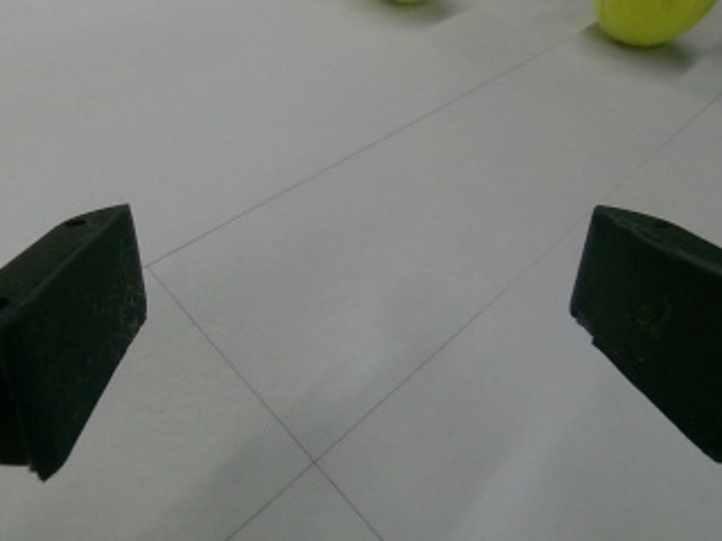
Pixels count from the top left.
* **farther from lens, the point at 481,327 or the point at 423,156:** The point at 423,156
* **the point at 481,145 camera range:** 24.1 cm
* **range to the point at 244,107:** 24.0 cm
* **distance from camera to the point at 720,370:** 7.0 cm
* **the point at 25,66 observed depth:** 24.7 cm
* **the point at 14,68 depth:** 24.5 cm
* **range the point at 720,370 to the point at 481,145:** 18.6 cm
